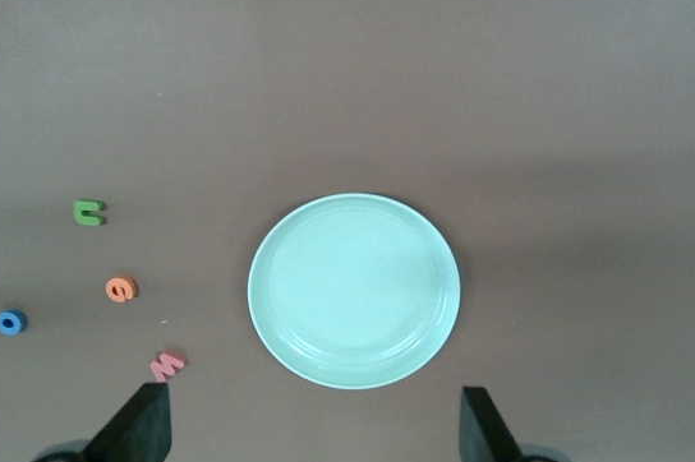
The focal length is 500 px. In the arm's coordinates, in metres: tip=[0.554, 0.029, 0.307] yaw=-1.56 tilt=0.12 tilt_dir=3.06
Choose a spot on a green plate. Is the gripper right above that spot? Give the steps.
Green plate: at (354, 290)
Where the gripper would land: (340, 207)
Error right in the image ≈ 0.012 m
Error up in the image ≈ -0.085 m
Image right, in the arm's axes = (cos(yaw), sin(yaw)) = (cos(-1.56), sin(-1.56)) = (0.011, -1.000)
Image up, in the arm's axes = (-sin(yaw), cos(yaw)) = (1.000, 0.011)
Move = error right * image right + error up * image up = 0.012 * (0.011, -1.000) + (-0.085) * (1.000, 0.011) = (-0.085, -0.013) m
Goal = tip + move = (0.554, 0.029) + (-0.085, -0.013) = (0.469, 0.016) m
Length of the move = sqrt((-0.085)^2 + (-0.013)^2) = 0.086 m
Lined up (within 0.02 m)? 0.086 >= 0.02, so no
